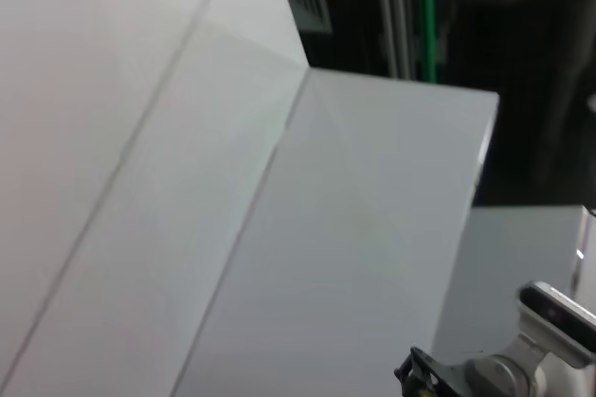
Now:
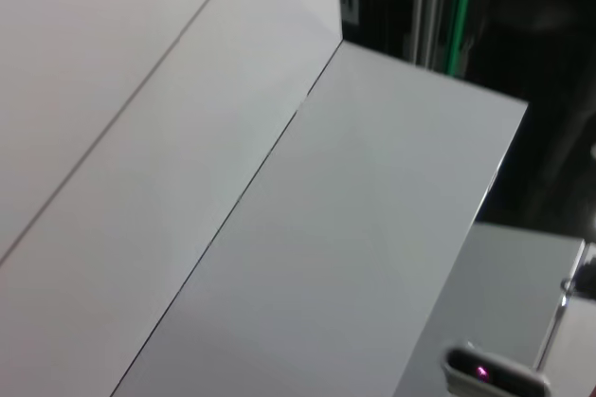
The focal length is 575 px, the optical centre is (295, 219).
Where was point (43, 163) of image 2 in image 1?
[39, 261]
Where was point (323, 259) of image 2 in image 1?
[328, 283]
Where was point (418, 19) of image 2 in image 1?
[388, 16]
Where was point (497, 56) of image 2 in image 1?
[475, 34]
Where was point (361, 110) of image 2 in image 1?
[338, 131]
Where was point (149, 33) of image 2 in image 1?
[115, 118]
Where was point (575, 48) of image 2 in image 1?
[549, 11]
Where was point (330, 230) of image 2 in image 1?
[329, 254]
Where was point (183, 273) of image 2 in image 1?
[197, 323]
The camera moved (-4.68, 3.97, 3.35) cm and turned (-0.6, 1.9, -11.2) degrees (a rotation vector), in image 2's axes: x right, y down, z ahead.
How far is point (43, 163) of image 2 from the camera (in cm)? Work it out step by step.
Same point in image 1: (39, 261)
Lens distortion: small
Without the rotation = (39, 261) rotated by (0.6, -1.9, 11.2) degrees = (13, 202)
Shift in y = 202 - 163 = 39 px
Pixels from centre = 202 - 219 = -17 px
Depth = (focal length * move down - pixels from centre * move ahead) / shift = (575 * 3.97 - (-17) * 3.35) / 39 = (2282.75 - (-56.95)) / 39 = 2339.7 / 39 = 60.0 cm
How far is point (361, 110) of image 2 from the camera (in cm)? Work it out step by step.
Same point in image 1: (338, 131)
Lens distortion: small
Without the rotation = (338, 131) rotated by (0.6, -1.9, 11.2) degrees = (336, 133)
Shift in x = 336 - 361 = -25 px
Pixels from centre = 336 - 295 = 41 px
Depth = (focal length * move right - pixels from centre * move ahead) / shift = (575 * (-4.68) - 41 * 3.35) / (-25) = (-2691 - 137.35) / (-25) = -2828.35 / (-25) = 113.1 cm
